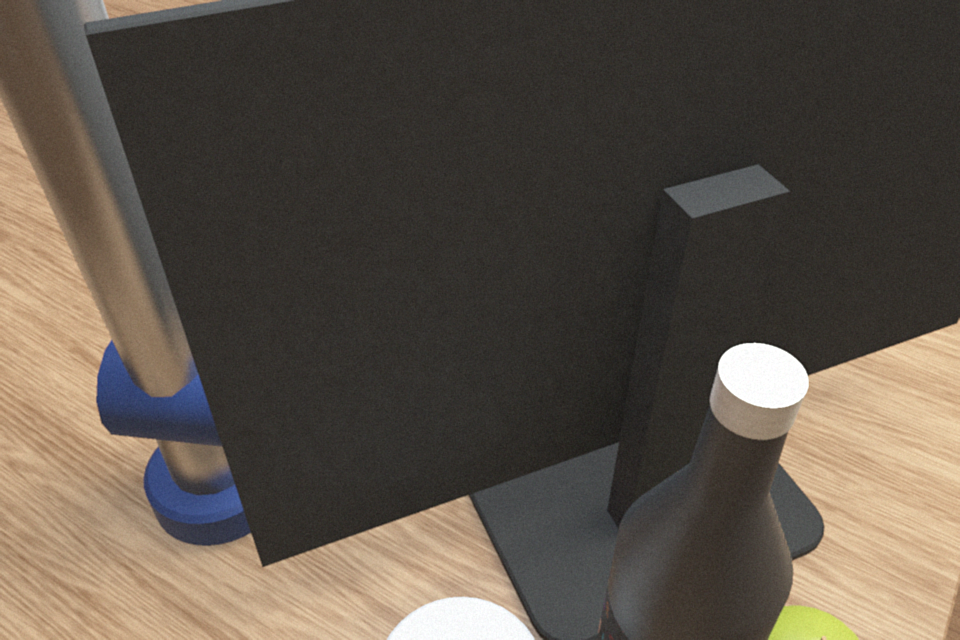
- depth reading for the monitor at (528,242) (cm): 40.3
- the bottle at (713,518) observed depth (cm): 33.2
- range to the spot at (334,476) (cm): 45.9
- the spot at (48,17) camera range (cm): 34.4
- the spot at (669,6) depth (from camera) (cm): 34.9
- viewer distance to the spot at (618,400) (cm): 51.9
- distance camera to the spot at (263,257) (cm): 35.0
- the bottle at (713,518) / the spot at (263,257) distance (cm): 20.6
